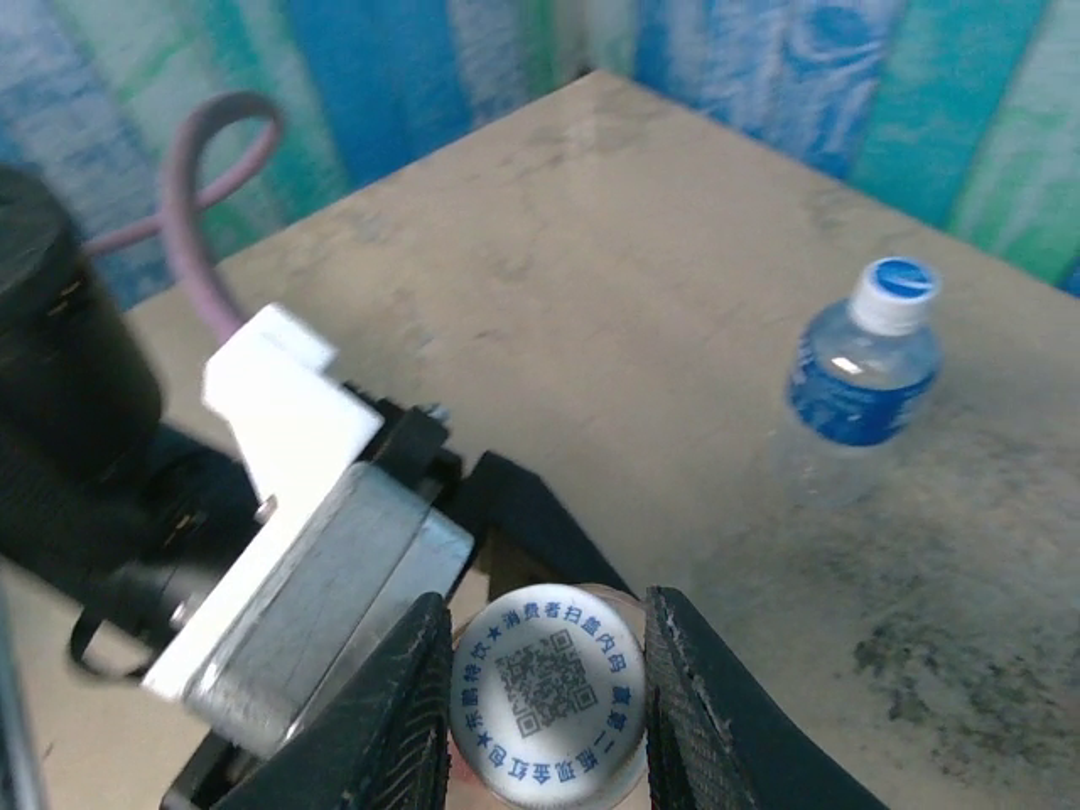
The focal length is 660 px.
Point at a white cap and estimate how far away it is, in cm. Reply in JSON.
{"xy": [895, 294], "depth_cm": 28.3}
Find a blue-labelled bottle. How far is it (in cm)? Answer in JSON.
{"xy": [868, 361], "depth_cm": 30.6}
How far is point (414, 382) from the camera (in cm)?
49.5
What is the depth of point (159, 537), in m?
0.160
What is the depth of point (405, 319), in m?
0.537
